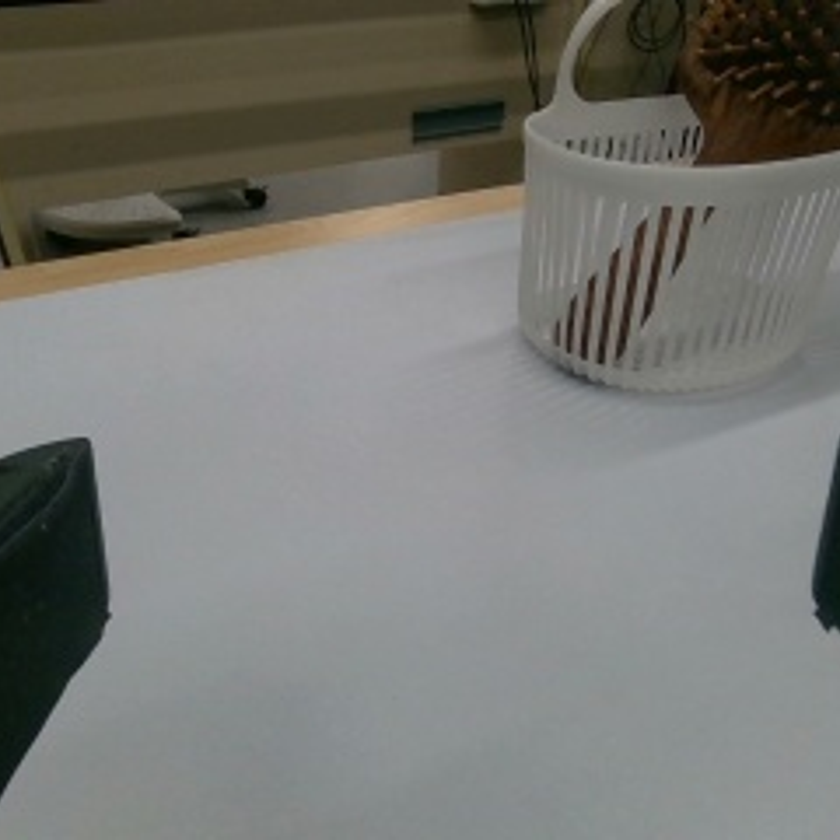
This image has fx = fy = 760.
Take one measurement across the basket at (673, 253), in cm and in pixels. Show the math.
Real span: about 12.6 cm
Edges: (526, 151), (812, 299)
Span in pixels = sqrt((812 - 526)^2 + (299 - 151)^2) = 322 px
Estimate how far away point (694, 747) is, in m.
0.18
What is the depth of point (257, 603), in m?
0.22
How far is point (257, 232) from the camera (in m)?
0.50
